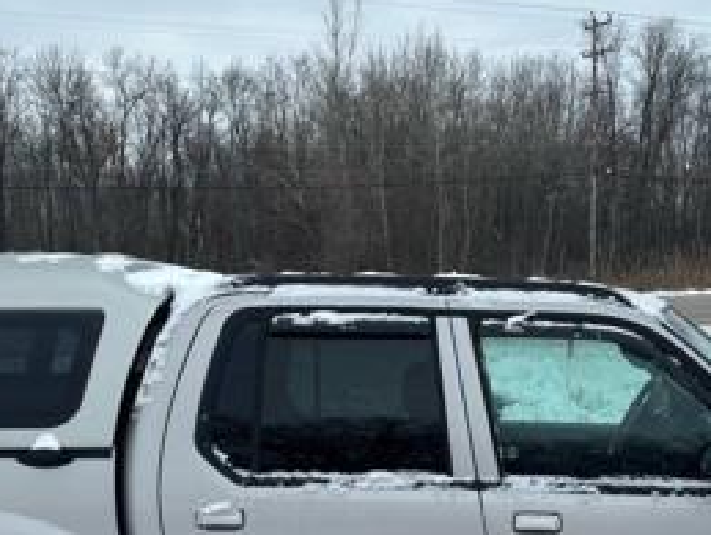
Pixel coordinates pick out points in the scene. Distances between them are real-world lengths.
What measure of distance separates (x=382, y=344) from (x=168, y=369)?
0.73m

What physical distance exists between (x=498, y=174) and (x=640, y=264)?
27.6 ft

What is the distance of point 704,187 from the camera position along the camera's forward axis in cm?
6589

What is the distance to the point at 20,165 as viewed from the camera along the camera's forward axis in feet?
235

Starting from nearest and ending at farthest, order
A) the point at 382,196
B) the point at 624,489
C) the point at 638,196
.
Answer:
the point at 624,489
the point at 382,196
the point at 638,196

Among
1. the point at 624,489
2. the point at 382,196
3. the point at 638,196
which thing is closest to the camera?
the point at 624,489

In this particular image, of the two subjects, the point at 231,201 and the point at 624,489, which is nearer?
the point at 624,489

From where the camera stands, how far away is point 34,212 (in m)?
70.1

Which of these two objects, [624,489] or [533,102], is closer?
[624,489]

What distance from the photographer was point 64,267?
14.1 feet

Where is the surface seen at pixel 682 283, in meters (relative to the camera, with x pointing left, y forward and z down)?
(-10.82, 37.93, 0.52)

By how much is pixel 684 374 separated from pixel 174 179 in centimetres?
6616

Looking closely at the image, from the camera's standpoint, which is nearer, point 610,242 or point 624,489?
point 624,489

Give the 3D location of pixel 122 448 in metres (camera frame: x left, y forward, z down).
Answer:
(0.78, 3.95, 0.61)

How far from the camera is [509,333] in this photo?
3.99m

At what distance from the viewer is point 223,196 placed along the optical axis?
63.6 meters

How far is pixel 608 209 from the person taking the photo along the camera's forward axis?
2420 inches

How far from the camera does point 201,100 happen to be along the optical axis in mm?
69993

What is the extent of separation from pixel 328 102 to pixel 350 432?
50.3 metres

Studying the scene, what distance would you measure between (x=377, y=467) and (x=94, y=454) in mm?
941

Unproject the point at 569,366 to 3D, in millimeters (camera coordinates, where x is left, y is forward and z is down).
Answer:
(-747, 3994, 342)

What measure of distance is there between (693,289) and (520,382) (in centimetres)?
3431

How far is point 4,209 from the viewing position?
7098 centimetres
